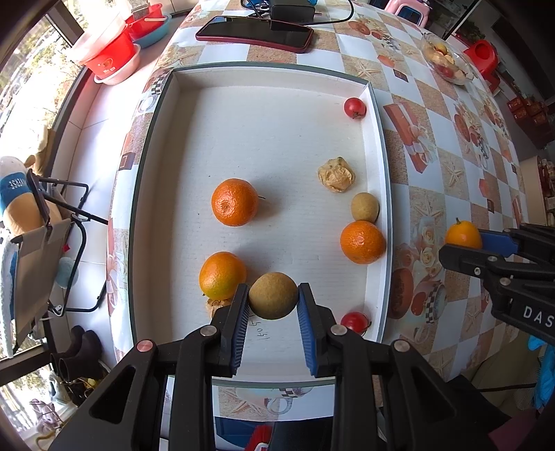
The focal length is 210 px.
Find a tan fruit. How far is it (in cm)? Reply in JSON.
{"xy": [274, 295], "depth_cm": 10.5}
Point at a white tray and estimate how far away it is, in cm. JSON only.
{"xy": [263, 124], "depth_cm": 18.6}
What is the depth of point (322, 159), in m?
0.187
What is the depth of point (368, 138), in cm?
18.3
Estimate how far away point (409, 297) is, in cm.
18.5
